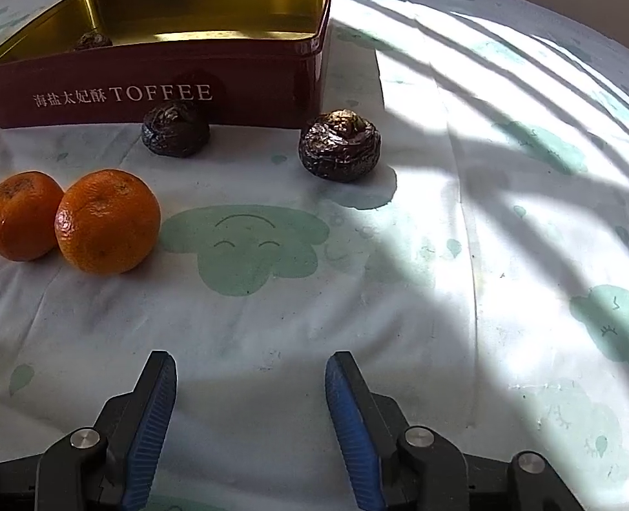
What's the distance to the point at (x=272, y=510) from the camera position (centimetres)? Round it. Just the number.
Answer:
10
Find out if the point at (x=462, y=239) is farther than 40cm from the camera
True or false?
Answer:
false
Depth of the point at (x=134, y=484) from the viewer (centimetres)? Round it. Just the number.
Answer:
6
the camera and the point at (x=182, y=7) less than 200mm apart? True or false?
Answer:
false
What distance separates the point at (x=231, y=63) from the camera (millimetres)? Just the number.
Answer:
175
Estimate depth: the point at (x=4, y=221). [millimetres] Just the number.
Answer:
124
